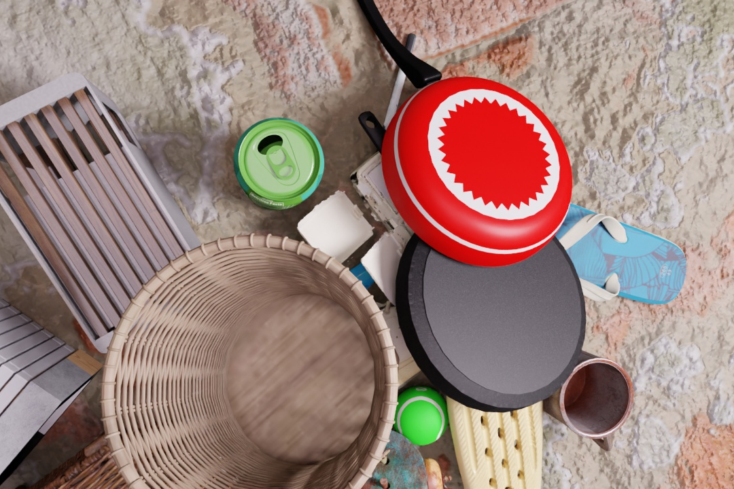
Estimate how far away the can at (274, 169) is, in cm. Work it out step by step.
Opposite edges: (279, 117), (279, 210)
Physical size across the line of sight ≈ 9.3 cm
Size in the image = 210 − 117 = 93 px
Focal length ≈ 620 px
Depth = focal length × physical size ÷ size in the image = 620 × 9.3 ÷ 93 = 62.0 cm
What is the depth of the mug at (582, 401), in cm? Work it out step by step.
Opposite edges: (542, 402), (611, 443)
Physical size across the line of sight ≈ 9.4 cm
Size in the image = √((611 − 542)² + (443 − 402)²) = 80 px
Depth = focal length × physical size ÷ size in the image = 620 × 9.4 ÷ 80 = 72.8 cm
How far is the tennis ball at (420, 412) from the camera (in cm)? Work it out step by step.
Opposite edges: (420, 386), (420, 445)
Physical size across the line of sight ≈ 6.8 cm
Size in the image = 445 − 386 = 59 px
Depth = focal length × physical size ÷ size in the image = 620 × 6.8 ÷ 59 = 71.5 cm
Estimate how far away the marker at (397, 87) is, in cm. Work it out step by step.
Opposite edges: (412, 33), (387, 125)
Physical size across the line of sight ≈ 11.1 cm
Size in the image = √((412 − 387)² + (125 − 33)²) = 95 px
Depth = focal length × physical size ÷ size in the image = 620 × 11.1 ÷ 95 = 72.4 cm
